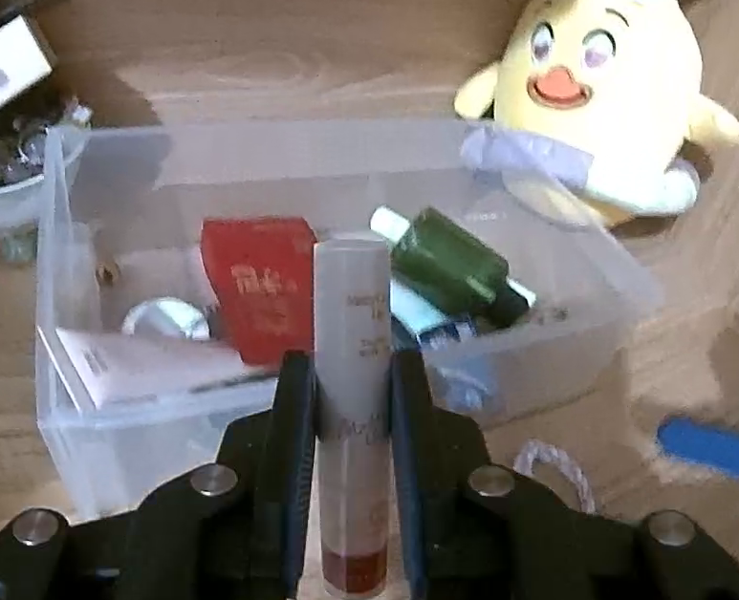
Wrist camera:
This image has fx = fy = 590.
What's the distance between pixel (706, 20) and pixel (337, 397) in meters?
=> 0.42
Tell me if pixel (423, 342) is farther away than pixel (706, 20).
=> No
Depth of pixel (212, 412) from the viewer in meters?
=> 0.17
distance from pixel (423, 342) to pixel (212, 412) in meters?
=> 0.13
Any idea how far pixel (266, 155) is from pixel (159, 260) in meters?
=> 0.08
